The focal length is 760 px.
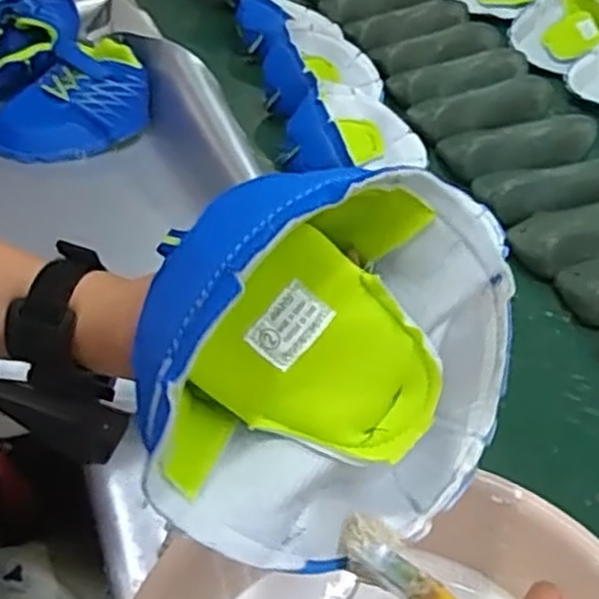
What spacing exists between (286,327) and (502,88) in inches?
34.55

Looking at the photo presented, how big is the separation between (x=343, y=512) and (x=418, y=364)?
2.98 inches

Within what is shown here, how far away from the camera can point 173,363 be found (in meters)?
0.285

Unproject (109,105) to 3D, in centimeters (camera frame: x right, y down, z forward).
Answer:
(-22.5, -22.9, 91.7)

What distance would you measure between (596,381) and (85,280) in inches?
22.84

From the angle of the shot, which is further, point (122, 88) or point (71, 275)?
point (122, 88)

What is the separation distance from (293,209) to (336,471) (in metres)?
0.123

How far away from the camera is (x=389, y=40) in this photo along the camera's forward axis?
48.47 inches

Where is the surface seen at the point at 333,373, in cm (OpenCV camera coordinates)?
(1.5, 3.2, 32.5)

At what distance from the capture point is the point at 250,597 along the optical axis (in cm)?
46.9

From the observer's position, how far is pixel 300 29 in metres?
1.116

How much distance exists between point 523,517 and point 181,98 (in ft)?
2.244

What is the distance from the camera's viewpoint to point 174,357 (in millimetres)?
286

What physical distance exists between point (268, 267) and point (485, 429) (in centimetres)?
14.6

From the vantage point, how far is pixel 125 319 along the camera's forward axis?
36.4cm

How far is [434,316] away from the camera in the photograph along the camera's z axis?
13.28 inches

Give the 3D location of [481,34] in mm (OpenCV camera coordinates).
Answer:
(285, -411, 1192)

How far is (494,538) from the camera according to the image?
18.91 inches

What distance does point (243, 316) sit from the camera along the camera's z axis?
0.319 meters
